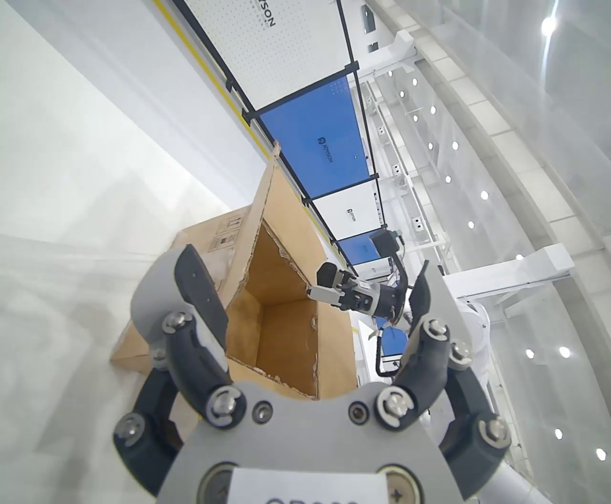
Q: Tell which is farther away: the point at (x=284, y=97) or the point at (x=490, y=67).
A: The point at (x=490, y=67), I'd say.
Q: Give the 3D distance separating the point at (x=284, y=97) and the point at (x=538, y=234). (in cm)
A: Roughly 541 centimeters.
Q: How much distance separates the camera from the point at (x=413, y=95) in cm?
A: Estimated at 625 centimeters.
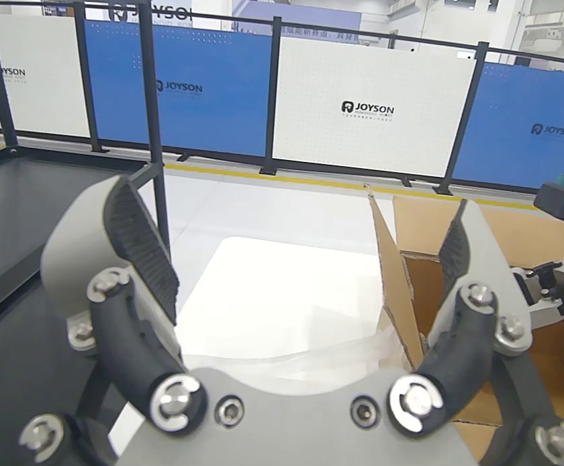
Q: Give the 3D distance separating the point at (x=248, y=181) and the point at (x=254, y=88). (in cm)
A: Roughly 72 centimeters.
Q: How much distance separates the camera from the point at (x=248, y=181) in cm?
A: Estimated at 249 centimeters.
